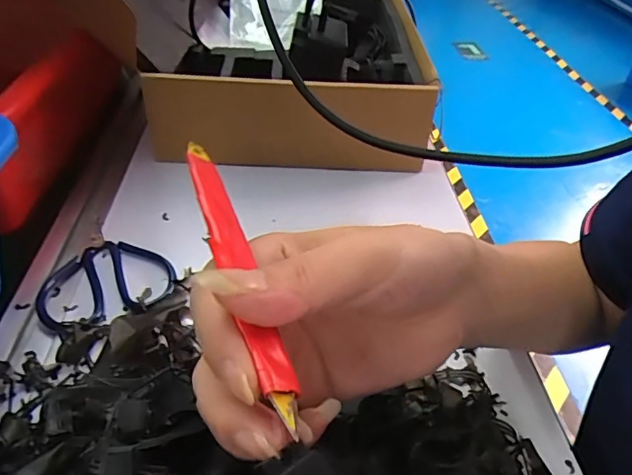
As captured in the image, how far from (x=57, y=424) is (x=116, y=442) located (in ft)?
0.180

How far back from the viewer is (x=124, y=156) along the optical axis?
1.539 ft

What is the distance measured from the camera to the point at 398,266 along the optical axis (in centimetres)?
16.7

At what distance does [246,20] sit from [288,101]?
0.231 m

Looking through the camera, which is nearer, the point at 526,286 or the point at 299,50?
the point at 526,286

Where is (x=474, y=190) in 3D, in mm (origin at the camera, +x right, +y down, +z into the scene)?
(567, -169, 1838)

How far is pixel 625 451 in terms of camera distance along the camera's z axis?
0.256m

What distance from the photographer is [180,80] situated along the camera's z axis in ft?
1.430

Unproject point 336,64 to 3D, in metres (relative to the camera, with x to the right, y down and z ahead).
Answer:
(0.021, -0.171, 0.509)

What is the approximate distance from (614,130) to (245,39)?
2.436 m

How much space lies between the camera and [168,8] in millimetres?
516

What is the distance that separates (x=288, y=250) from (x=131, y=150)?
13.42 inches

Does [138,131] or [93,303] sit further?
[138,131]

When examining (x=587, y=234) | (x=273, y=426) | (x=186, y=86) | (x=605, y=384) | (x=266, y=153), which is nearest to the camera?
(x=273, y=426)

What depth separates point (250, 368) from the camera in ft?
0.425

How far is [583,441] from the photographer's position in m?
0.317

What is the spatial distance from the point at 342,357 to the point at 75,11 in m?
0.352

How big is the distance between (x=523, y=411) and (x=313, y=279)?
20.8 cm

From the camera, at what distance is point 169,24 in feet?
1.635

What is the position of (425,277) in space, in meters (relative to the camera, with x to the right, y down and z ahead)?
(0.037, 0.013, 0.175)

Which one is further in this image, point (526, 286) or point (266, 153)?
point (266, 153)

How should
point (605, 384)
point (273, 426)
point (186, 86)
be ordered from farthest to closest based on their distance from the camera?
point (186, 86), point (605, 384), point (273, 426)

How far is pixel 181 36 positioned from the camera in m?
0.507
